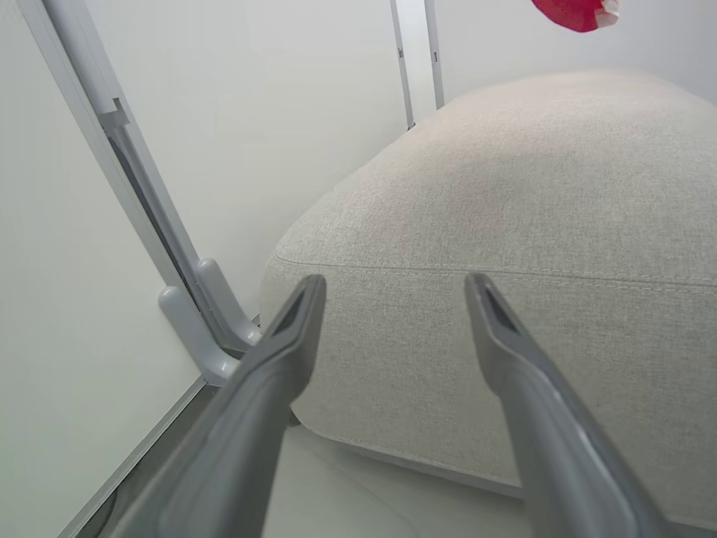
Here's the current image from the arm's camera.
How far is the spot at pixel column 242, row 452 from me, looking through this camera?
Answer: Looks like 6.3 cm.
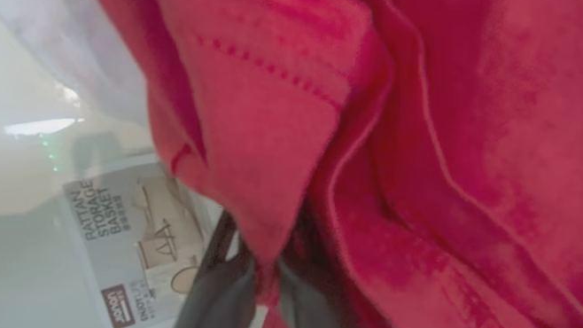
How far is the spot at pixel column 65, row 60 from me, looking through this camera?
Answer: Looks like 12.4 cm.
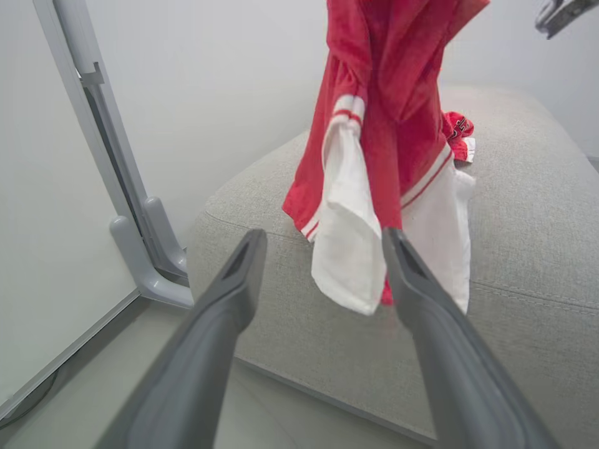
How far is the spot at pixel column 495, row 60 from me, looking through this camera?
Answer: Looks like 97.0 cm.
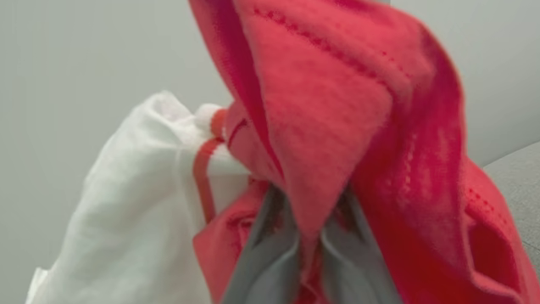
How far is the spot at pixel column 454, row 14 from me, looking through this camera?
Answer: Looks like 78.8 cm.
